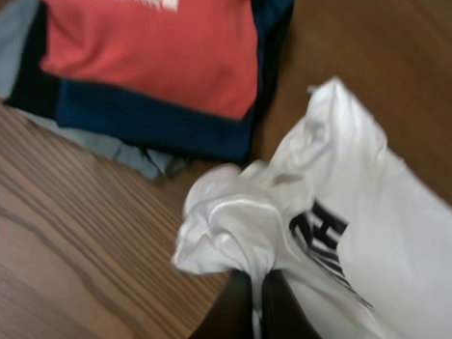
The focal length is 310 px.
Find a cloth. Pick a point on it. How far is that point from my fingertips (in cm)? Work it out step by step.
Where the fingertips would meet: at (256, 277), depth ≈ 9.5 cm
Cloth: at (183, 60), depth ≈ 24.1 cm
Ahead = object depth - fingertip depth = 24.1 - 9.5 = 14.6 cm
Right of the fingertips ≈ -5.8 cm
Down from the fingertips ≈ -11.5 cm
Distance = √(ahead² + right² + down²) = √(14.6² + (-5.8)² + (-11.5)²) = 19.5 cm
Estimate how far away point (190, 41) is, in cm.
23.8
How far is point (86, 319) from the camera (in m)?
0.33
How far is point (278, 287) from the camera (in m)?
0.07
